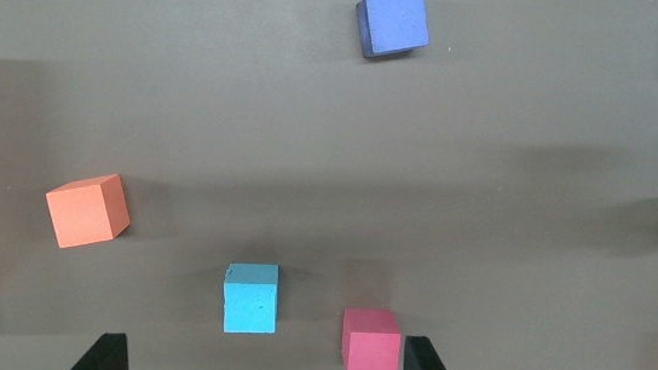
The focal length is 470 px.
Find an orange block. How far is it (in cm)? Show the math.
Pixel: (88, 210)
Endpoints: (51, 220), (126, 203)
Apparent size = √((126 - 51)² + (220 - 203)²) = 77 px
Real size ≈ 8.1 cm
Distance = focal length × real size / apparent size = 470 × 8.1 / 77 = 49.4 cm
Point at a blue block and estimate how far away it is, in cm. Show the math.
Pixel: (252, 298)
Endpoints: (251, 264), (251, 333)
Apparent size = 333 - 264 = 69 px
Real size ≈ 7.9 cm
Distance = focal length × real size / apparent size = 470 × 7.9 / 69 = 53.8 cm
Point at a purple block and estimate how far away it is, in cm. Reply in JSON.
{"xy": [394, 22], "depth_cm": 47.3}
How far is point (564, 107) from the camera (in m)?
0.55
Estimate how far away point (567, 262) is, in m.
0.59
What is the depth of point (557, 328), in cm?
60.2
